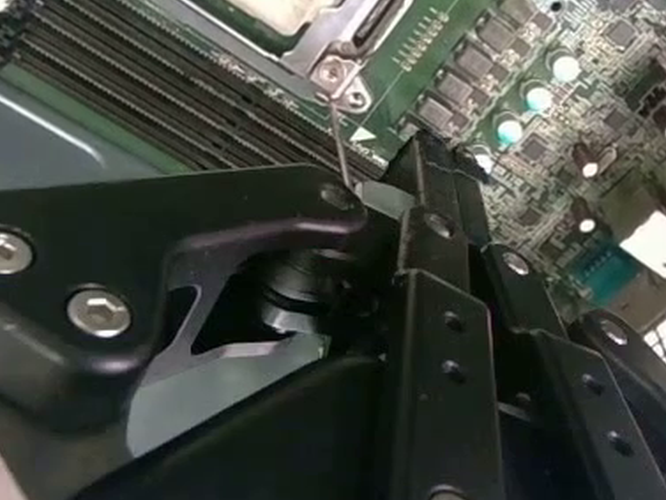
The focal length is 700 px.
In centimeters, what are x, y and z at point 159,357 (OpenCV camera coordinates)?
(-2.2, 1.4, 9.3)

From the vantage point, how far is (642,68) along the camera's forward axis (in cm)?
21.1

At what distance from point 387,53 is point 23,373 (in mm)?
173

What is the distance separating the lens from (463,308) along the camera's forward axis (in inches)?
3.77

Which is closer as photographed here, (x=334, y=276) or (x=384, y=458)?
(x=384, y=458)

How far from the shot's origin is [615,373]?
0.347 ft

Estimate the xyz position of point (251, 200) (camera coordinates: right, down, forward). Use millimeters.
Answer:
(-11, -7, 100)

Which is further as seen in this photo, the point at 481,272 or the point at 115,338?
the point at 481,272

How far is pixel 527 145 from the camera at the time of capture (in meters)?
0.23

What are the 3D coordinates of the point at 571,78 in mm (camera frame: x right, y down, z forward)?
(73, -52, 207)

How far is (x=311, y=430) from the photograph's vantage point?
0.07 meters

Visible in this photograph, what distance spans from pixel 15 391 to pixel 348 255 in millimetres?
54

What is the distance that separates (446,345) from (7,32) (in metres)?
0.19

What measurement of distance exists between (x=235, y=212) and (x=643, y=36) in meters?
0.17

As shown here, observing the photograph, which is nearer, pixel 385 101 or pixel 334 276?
pixel 334 276

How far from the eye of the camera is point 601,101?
0.720 feet

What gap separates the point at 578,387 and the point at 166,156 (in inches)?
7.33

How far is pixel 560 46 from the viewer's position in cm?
21.1

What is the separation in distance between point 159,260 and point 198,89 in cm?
15.9

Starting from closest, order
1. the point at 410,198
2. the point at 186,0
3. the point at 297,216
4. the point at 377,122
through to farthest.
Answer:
the point at 297,216 → the point at 410,198 → the point at 186,0 → the point at 377,122

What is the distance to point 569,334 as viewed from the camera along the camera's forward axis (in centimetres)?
11.4

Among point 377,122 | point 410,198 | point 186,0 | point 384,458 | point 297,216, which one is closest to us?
point 384,458

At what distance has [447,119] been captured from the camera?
220 millimetres
